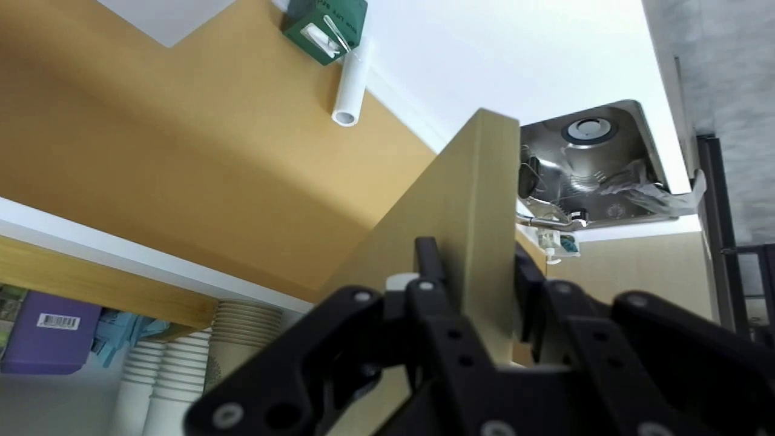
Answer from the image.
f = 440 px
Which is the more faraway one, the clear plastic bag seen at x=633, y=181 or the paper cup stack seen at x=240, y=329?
The clear plastic bag.

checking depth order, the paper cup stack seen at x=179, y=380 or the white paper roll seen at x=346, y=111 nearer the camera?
The paper cup stack.

